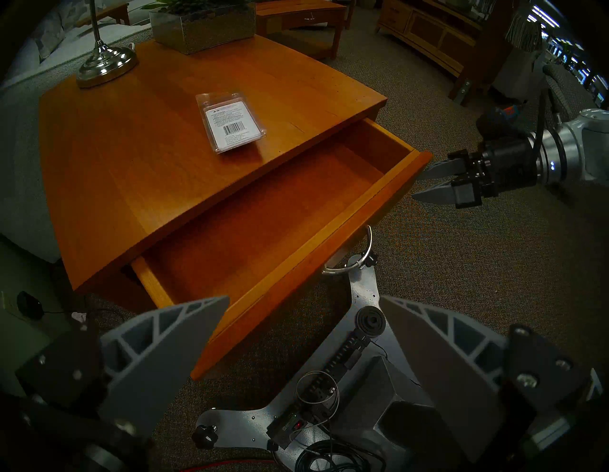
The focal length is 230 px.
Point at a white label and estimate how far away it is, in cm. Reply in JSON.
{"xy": [233, 126], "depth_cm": 29.4}
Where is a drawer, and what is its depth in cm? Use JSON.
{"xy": [267, 238], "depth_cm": 35.4}
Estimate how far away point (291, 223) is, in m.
0.372
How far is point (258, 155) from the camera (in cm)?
29.8
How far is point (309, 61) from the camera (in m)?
0.466
